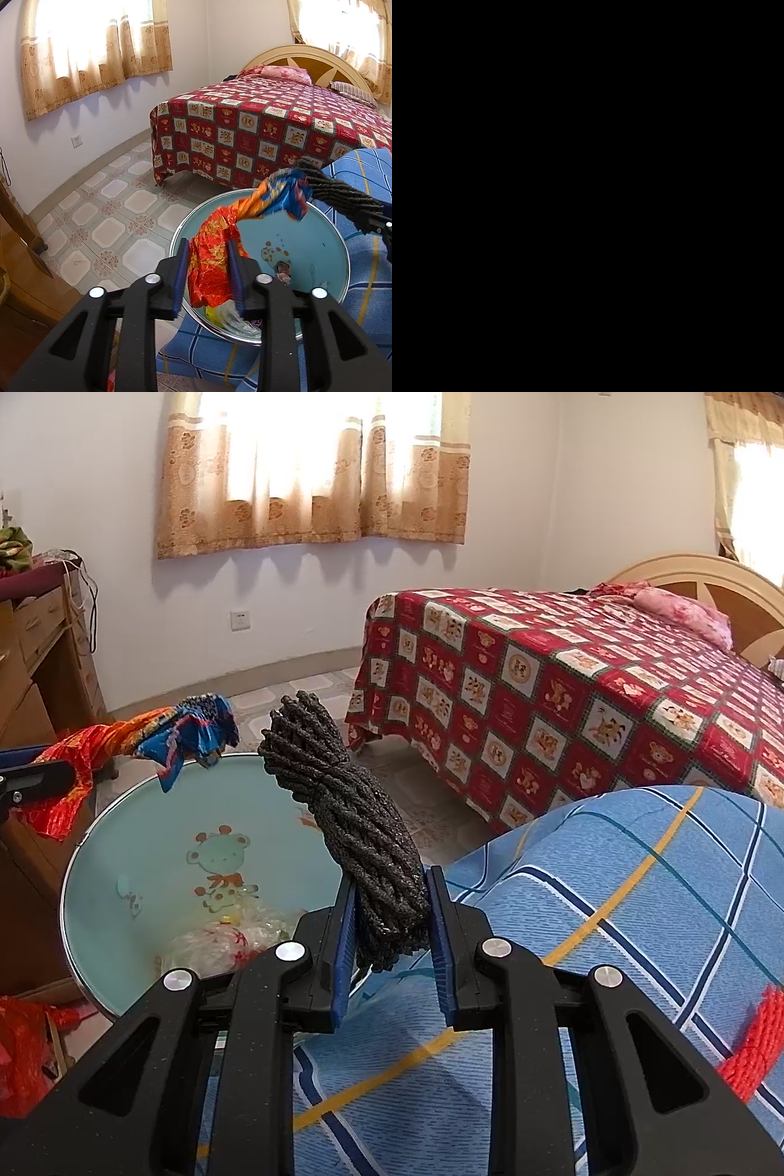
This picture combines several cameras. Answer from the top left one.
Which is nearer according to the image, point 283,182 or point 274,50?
point 283,182

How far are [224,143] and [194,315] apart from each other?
76.6 cm

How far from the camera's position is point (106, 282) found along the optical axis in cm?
76.2

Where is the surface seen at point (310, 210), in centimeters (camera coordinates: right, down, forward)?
(16.9, 2.2, 23.7)

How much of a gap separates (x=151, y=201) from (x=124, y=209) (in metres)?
0.18

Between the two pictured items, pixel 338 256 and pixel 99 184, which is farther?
pixel 99 184

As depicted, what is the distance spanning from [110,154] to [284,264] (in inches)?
66.48

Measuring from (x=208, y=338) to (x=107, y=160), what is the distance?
1663 mm

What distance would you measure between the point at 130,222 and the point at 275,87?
56.61 inches

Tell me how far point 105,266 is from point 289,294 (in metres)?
0.98

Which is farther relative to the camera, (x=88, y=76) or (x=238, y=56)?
(x=238, y=56)

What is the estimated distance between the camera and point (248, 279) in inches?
3.00

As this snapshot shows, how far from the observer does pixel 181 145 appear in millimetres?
973

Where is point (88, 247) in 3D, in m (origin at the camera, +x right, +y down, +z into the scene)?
(-0.622, 0.293, 0.916)

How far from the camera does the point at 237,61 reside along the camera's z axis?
83.27 inches

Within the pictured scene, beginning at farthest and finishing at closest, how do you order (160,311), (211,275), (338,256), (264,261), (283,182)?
1. (264,261)
2. (338,256)
3. (283,182)
4. (211,275)
5. (160,311)

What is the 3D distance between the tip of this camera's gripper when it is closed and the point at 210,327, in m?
0.08

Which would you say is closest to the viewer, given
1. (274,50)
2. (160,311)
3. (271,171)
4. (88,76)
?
(160,311)

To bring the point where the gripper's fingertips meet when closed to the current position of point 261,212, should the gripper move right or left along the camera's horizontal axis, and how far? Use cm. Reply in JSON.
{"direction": "right", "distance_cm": 4.3}

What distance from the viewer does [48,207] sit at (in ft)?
3.78

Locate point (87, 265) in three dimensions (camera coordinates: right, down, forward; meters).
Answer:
(-0.593, 0.371, 0.827)

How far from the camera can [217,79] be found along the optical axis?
244.4 centimetres

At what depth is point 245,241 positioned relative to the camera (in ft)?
1.10

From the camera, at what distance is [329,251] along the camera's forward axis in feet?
0.66

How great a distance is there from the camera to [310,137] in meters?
0.57

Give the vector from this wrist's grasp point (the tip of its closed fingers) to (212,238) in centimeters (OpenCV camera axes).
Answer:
(0.3, -1.0, -1.5)

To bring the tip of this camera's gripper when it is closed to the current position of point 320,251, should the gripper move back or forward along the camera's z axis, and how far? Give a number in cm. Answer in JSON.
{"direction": "forward", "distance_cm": 9.4}
